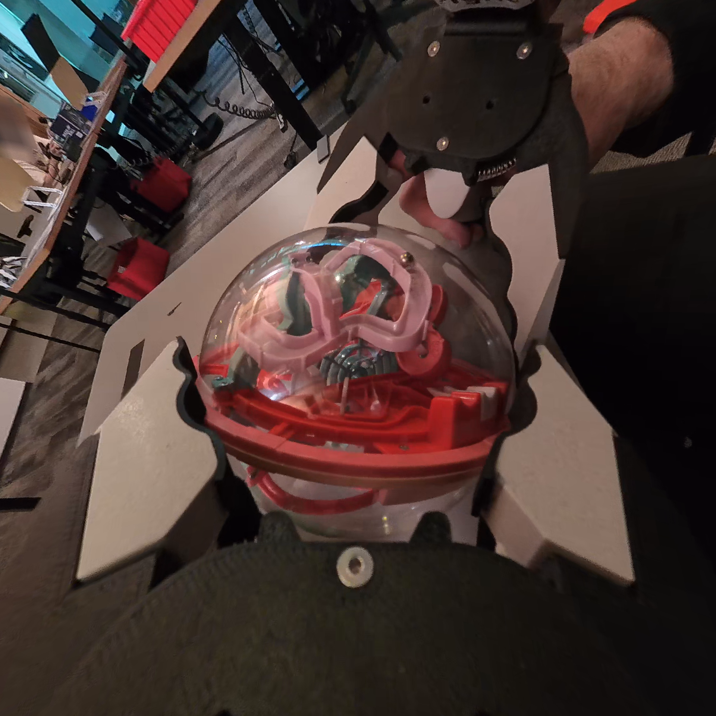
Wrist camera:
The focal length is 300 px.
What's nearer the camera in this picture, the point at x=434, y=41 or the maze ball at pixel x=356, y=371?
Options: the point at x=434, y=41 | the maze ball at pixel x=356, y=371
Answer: the maze ball at pixel x=356, y=371
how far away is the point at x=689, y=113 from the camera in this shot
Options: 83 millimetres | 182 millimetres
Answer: 182 millimetres
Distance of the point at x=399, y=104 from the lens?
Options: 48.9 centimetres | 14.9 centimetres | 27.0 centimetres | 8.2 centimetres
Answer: 14.9 centimetres
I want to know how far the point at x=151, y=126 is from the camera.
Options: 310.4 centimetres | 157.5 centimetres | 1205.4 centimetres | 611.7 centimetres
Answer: 310.4 centimetres
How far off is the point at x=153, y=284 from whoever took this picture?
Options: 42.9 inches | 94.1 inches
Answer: 94.1 inches
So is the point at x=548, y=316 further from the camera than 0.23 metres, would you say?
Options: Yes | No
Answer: No
